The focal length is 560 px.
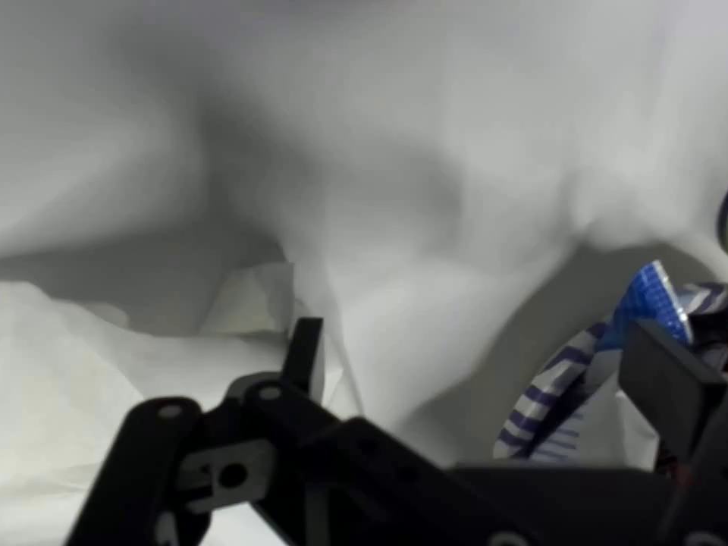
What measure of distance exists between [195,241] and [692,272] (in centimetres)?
21.1

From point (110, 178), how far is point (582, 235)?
0.567ft

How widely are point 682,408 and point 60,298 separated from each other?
0.584 feet

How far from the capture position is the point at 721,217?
0.775ft

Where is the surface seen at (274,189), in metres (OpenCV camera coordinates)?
(-0.029, -0.027, 0.182)

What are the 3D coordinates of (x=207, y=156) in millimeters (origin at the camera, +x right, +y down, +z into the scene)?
(-48, -36, 172)

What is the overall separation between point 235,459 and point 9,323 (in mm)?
103

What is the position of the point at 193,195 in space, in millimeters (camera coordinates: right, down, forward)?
(-54, -24, 175)

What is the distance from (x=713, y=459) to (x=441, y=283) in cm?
13.1

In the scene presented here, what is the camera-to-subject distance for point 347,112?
7.02 inches

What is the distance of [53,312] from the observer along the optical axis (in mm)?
172

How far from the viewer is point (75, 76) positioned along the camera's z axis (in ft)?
0.507

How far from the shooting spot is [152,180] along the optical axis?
170 mm

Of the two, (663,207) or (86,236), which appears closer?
(86,236)

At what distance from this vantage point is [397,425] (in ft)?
0.773

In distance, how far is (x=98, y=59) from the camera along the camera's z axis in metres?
0.154

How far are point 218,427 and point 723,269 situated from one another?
23.8cm

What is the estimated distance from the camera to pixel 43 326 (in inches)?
6.81

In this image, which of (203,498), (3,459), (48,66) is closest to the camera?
(203,498)

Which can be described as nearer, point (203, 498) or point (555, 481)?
point (555, 481)

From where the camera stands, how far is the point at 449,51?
7.06 inches

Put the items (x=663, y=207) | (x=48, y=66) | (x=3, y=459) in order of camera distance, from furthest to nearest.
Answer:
1. (x=663, y=207)
2. (x=3, y=459)
3. (x=48, y=66)

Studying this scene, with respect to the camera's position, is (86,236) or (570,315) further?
(570,315)
